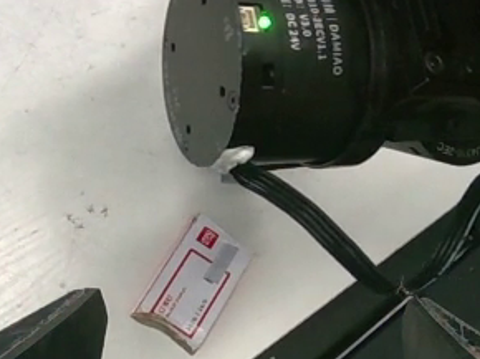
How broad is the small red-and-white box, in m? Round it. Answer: Best guess: 0.04m.
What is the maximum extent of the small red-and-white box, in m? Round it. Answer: Looks like 0.06m.
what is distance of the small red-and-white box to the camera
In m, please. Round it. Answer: Roughly 0.35m from the viewpoint.
